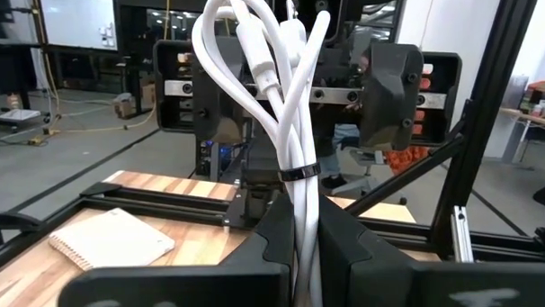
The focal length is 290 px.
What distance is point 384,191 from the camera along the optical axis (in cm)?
53.8

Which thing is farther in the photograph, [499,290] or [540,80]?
[540,80]

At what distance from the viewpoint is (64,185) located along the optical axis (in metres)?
2.30

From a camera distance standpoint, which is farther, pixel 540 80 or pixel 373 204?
pixel 540 80

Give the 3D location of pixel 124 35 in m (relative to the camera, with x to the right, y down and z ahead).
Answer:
(-2.185, -1.740, 4.280)

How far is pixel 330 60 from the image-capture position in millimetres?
194

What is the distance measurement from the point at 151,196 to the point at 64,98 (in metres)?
5.26

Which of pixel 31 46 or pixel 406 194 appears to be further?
pixel 31 46

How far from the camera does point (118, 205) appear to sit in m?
0.60

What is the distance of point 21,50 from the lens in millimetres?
3446

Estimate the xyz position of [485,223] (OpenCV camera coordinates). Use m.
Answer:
(1.774, 0.585, 2.404)

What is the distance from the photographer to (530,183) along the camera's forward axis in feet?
10.72

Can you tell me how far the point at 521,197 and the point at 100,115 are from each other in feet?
17.52

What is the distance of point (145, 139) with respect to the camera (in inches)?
137.04

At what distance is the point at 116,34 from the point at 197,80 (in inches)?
200.97

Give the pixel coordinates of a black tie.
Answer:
(300, 173)

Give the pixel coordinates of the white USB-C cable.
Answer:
(278, 82)

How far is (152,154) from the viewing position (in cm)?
308.0

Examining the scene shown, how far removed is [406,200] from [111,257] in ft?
8.56
